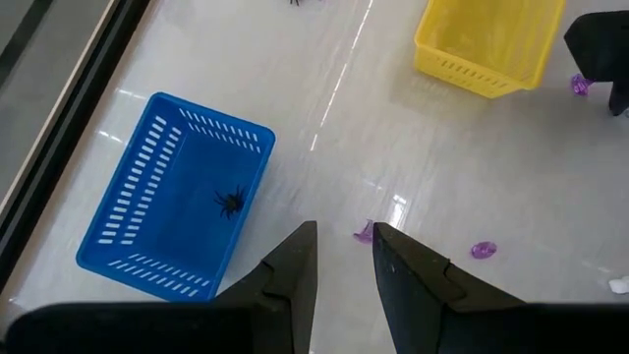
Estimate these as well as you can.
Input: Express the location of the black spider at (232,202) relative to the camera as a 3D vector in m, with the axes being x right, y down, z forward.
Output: -0.081, 0.021, 0.306
